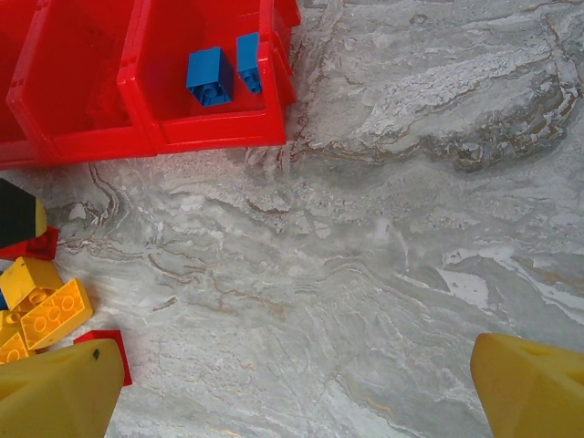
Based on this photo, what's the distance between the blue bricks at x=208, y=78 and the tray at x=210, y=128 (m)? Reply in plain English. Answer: About 0.058 metres, straight-line.
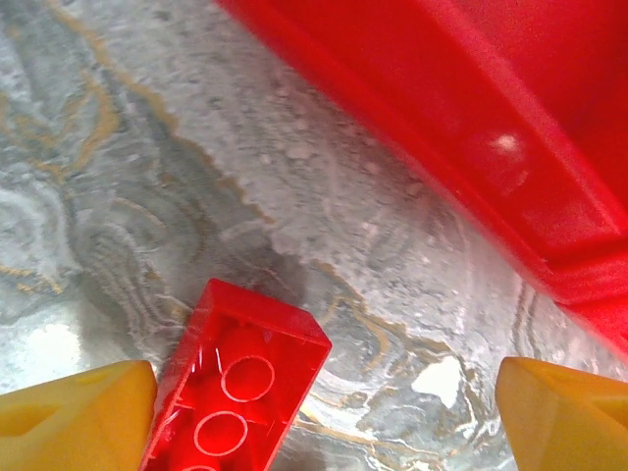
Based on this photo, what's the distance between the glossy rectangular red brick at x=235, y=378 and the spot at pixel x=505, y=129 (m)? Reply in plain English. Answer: About 0.083 metres, straight-line.
